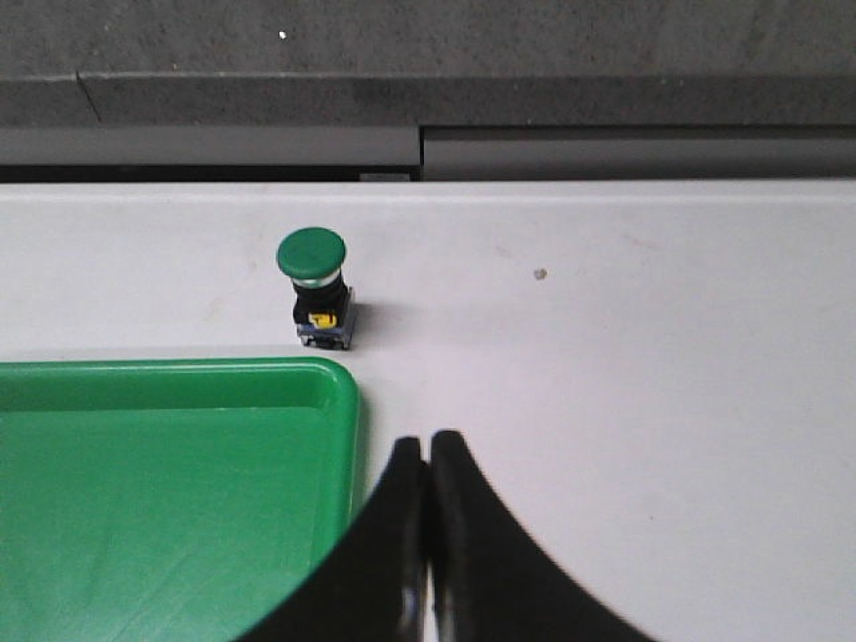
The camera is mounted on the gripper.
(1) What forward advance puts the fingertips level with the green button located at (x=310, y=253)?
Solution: 9.7 in along the approach axis.
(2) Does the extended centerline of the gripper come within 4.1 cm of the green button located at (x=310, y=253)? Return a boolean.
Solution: False
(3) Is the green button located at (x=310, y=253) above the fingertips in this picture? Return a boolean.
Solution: True.
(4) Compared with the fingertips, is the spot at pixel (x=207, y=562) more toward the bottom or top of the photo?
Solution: The spot at pixel (x=207, y=562) is nearer the bottom of the photo than the fingertips.
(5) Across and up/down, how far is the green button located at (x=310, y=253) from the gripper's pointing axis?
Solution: Go 2.6 in to the left and 1.1 in down.
